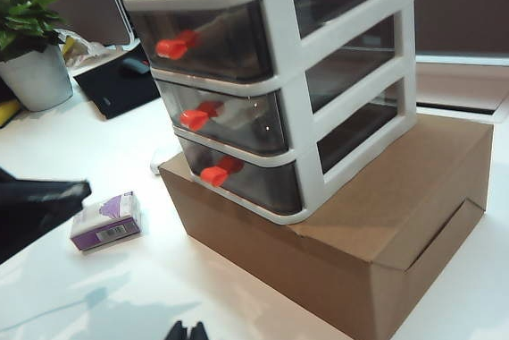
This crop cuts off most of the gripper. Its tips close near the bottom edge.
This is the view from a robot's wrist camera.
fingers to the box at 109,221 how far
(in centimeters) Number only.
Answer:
39
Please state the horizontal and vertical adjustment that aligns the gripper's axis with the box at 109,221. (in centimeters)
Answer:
left by 13 / down by 20
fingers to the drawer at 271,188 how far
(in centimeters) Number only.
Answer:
19
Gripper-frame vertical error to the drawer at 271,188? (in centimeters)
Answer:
down by 7
